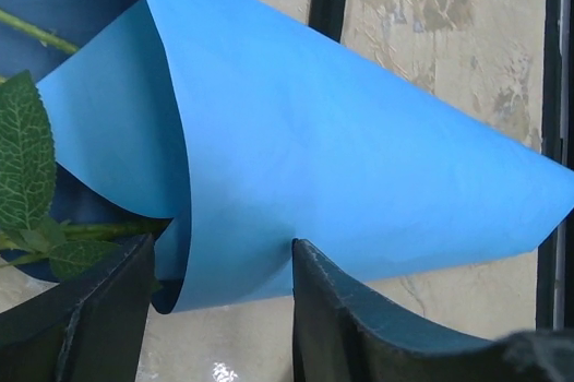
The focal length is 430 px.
- If I widen the canvas only on the side where the broad leaf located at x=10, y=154 lies relative to the gripper, do I extend the left or right edge?
= left
- Which side should I shove the broad leaf from, right or left, so it slides out of the frame across the more distant side edge?
= left
